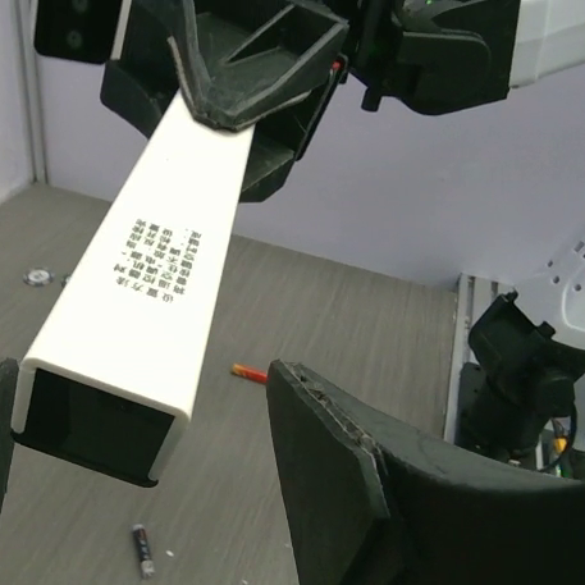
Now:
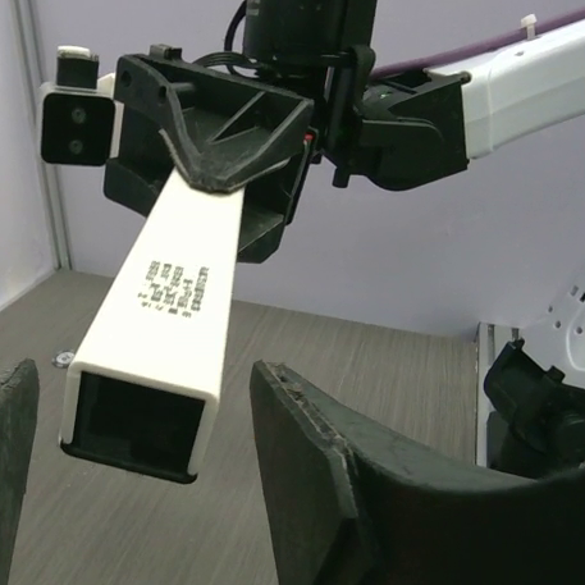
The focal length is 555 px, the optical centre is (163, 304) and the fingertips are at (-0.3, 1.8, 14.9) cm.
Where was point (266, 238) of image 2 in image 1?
[272, 177]
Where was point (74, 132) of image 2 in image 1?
[74, 22]
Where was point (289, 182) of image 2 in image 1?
[307, 115]
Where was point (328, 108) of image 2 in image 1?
[361, 17]
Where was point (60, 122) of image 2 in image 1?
[59, 9]
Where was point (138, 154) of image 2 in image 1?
[143, 58]
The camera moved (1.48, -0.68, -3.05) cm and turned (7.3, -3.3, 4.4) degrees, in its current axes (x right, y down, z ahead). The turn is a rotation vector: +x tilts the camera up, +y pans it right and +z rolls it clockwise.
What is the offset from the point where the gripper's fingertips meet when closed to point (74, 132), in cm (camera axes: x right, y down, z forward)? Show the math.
Match in image 1: (74, 22)
Lens distortion: small
With the camera's turn undone = (74, 22) rotated by (-7.3, 3.3, -4.4) degrees = (93, 114)
Parallax in x = 93 − 74 = 19 px
Pixels from centre = 93 − 163 = -70 px
Depth = (focal length × move right − pixels from centre × move ahead) / parallax = (555 × 1.48 − (-70) × (-3.05)) / 19 = (821.4 − 213.5) / 19 = 607.9 / 19 = 32.0 cm
Right of the camera = (x − centre x) × depth / focal length = (74 − 163) × 32.0 / 555 = -5.1 cm
Down from the camera = (y − centre y) × depth / focal length = (132 − 304) × 32.0 / 555 = -9.9 cm
Offset = (right, down, depth) − fingertips = (-5.1, -9.9, 32.0) − (-0.3, 1.8, 14.9) = (-4.8, -11.7, 17.1) cm
Between the fingers? no
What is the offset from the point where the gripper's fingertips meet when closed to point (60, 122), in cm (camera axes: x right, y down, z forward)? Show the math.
Match in image 1: (59, 9)
Lens distortion: small
With the camera's turn undone = (59, 9) rotated by (-7.3, 3.3, -4.4) degrees = (78, 104)
Parallax in x = 78 − 60 = 18 px
Pixels from centre = 78 − 163 = -85 px
Depth = (focal length × move right − pixels from centre × move ahead) / parallax = (555 × 1.48 − (-85) × (-3.05)) / 18 = (821.4 − 259.25) / 18 = 562.15 / 18 = 31.2 cm
Right of the camera = (x − centre x) × depth / focal length = (60 − 163) × 31.2 / 555 = -5.8 cm
Down from the camera = (y − centre y) × depth / focal length = (122 − 304) × 31.2 / 555 = -10.2 cm
Offset = (right, down, depth) − fingertips = (-5.8, -10.2, 31.2) − (-0.3, 1.8, 14.9) = (-5.5, -12.0, 16.3) cm
Between the fingers? no
